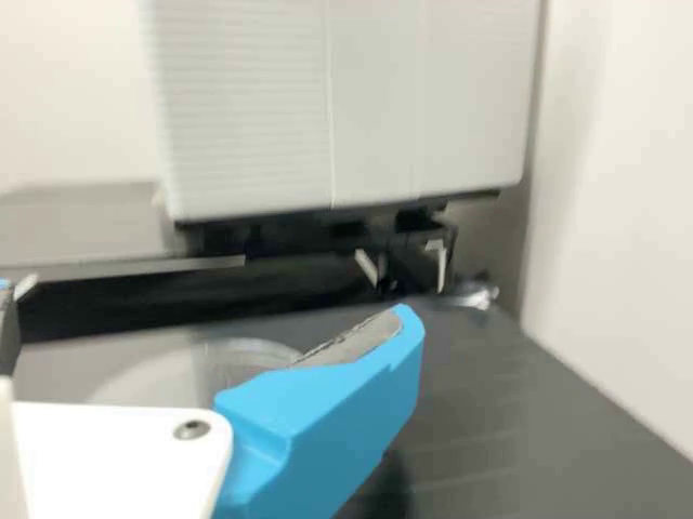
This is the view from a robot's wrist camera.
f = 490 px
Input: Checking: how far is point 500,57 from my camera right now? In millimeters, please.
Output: approximately 389 mm
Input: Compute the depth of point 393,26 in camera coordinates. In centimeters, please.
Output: approximately 36 cm
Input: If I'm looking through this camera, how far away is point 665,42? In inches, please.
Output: approximately 12 in
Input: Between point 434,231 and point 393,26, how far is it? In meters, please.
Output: approximately 0.20 m
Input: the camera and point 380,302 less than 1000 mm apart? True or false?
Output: true
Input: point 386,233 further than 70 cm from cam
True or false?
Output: false
